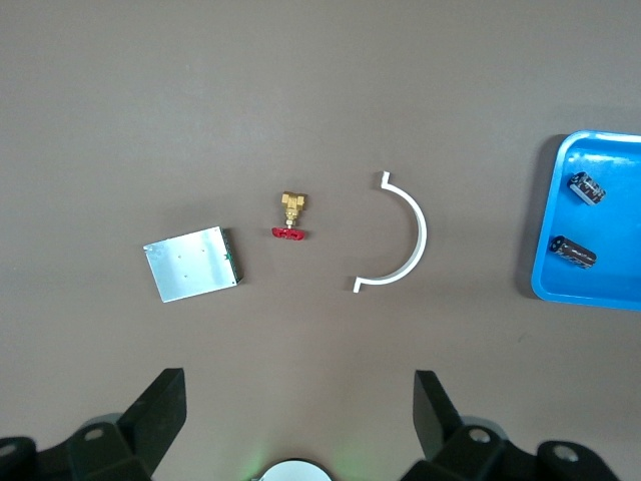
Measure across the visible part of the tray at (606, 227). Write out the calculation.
True size ≈ 26.2 cm
Edges: (585, 304), (601, 132)
Size in pixels = sqrt((601 - 585)^2 + (304 - 132)^2) = 173 px
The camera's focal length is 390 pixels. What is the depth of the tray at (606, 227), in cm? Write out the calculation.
Depth = focal length * true size / size in pixels = 390 * 26.2 / 173 = 59.1 cm
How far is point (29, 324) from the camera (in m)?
0.689
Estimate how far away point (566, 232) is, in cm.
61.7
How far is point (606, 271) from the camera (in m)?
0.626
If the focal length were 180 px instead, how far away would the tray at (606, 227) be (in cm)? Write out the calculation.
Depth = focal length * true size / size in pixels = 180 * 26.2 / 173 = 27.3 cm
